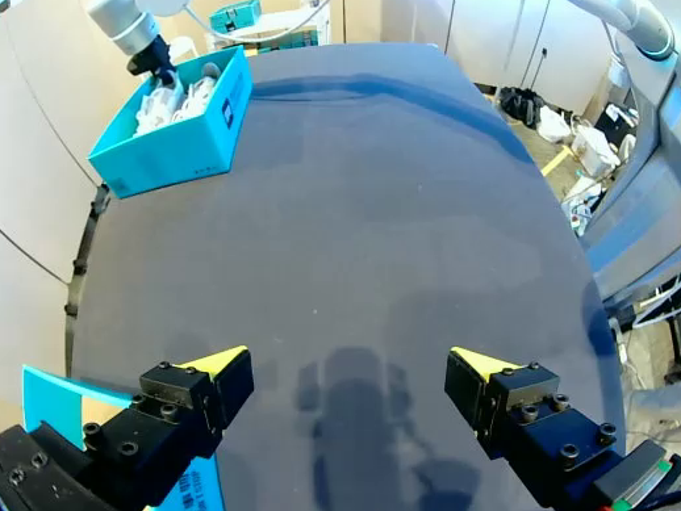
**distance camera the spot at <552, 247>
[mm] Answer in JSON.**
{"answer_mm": 380}

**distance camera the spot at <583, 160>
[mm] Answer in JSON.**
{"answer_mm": 1544}

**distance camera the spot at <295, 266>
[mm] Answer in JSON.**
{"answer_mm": 387}

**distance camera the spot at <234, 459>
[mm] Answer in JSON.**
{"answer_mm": 262}

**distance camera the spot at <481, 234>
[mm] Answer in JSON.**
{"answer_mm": 398}

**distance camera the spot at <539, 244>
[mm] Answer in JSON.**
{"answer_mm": 384}

